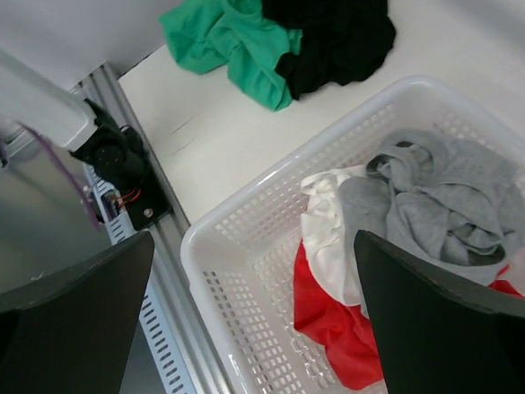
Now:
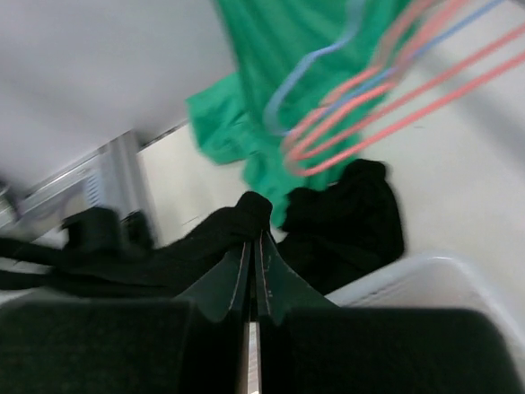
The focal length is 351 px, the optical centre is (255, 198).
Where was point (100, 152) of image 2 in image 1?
[80, 86]
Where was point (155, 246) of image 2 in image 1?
[150, 156]
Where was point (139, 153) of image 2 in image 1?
[119, 81]
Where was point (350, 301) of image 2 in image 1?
[341, 135]
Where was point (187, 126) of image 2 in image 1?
[162, 47]
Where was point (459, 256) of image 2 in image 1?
[431, 78]
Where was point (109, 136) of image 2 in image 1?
[86, 71]
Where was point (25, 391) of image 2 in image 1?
on the gripper
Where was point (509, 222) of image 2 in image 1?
[472, 69]
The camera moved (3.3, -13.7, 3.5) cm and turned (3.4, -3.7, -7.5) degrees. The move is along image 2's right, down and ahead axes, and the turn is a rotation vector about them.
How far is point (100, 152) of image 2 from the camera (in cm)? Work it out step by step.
In image 1: (80, 86)
Lens distortion: small
Without the rotation = (80, 86) rotated by (-3.4, 3.7, 7.5) degrees = (124, 92)
Parallax in y = 92 - 152 = -60 px
Pixels from centre = 92 - 198 = -106 px
Depth = (focal length * move down - pixels from centre * move ahead) / parallax = (351 * (-13.7) - (-106) * 3.5) / (-60) = (-4808.7 - (-371)) / (-60) = -4437.7 / (-60) = 74.0 cm
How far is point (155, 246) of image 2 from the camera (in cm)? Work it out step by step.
In image 1: (150, 156)
Lens distortion: small
Without the rotation = (150, 156) rotated by (-3.4, 3.7, 7.5) degrees = (180, 166)
Parallax in y = 166 - 246 = -80 px
Pixels from centre = 166 - 198 = -32 px
Depth = (focal length * move down - pixels from centre * move ahead) / parallax = (351 * (-13.7) - (-32) * 3.5) / (-80) = (-4808.7 - (-112)) / (-80) = -4696.7 / (-80) = 58.7 cm
